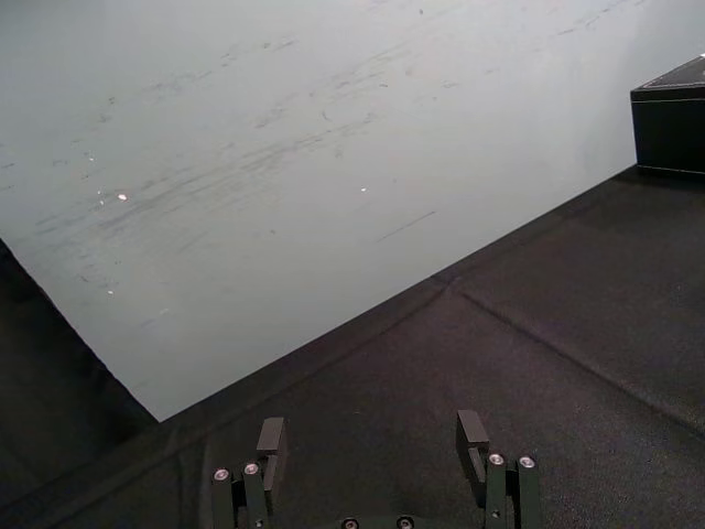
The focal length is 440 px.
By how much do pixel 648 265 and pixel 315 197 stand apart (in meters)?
0.425

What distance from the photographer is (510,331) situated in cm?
42.6

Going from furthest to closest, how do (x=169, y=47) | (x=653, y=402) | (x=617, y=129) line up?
(x=617, y=129) > (x=169, y=47) > (x=653, y=402)

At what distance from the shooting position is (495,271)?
0.534m

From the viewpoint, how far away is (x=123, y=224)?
0.612 meters

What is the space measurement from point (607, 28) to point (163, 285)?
0.797m

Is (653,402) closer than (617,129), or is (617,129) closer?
(653,402)

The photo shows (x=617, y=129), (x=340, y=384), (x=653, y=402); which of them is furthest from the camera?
(x=617, y=129)

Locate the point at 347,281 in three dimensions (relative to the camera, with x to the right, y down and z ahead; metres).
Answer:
(-0.014, 0.027, 0.695)

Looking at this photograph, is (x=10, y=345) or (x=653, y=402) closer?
(x=653, y=402)

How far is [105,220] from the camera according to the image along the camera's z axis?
60.8 cm

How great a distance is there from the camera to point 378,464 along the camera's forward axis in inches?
13.64

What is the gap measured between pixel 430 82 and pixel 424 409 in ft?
1.563

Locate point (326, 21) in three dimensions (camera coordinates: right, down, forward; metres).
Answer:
(-0.041, -0.335, 0.598)

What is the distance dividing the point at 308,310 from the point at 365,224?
161 millimetres

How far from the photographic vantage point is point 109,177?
599 millimetres

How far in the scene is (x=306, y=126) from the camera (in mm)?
624

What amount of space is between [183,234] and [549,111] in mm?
604

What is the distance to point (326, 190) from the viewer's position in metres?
0.650

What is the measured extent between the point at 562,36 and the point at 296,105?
42.9 centimetres

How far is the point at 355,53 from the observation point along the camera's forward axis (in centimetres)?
61.4

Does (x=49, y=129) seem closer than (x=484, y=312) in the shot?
No

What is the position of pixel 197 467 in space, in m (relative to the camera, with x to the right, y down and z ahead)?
(-0.162, 0.207, 0.443)
